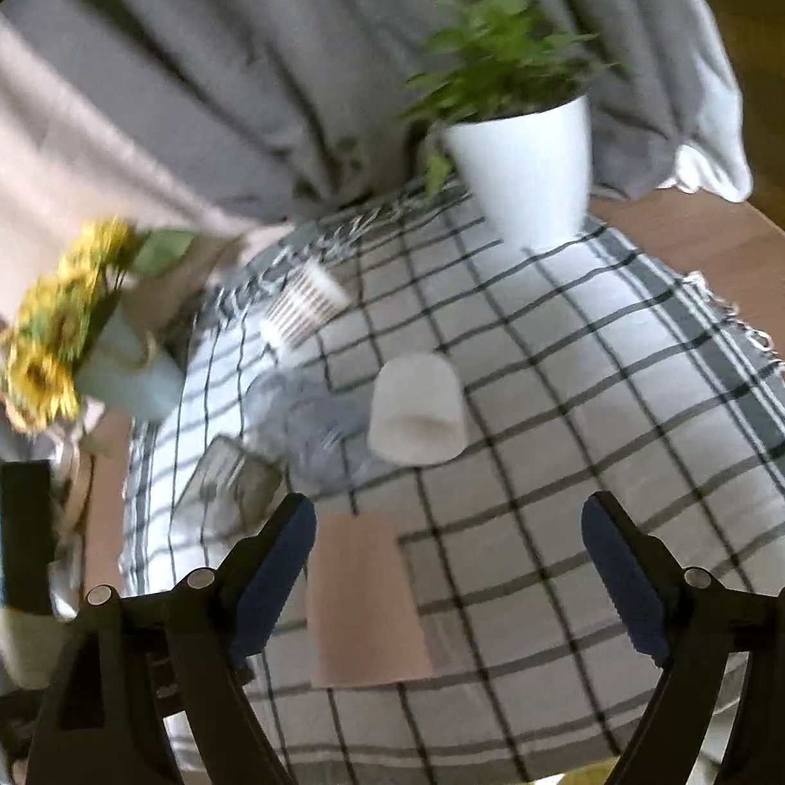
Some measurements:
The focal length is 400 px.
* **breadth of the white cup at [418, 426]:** 6 centimetres.
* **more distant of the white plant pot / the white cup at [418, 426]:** The white plant pot.
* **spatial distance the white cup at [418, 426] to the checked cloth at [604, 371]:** 15 centimetres.
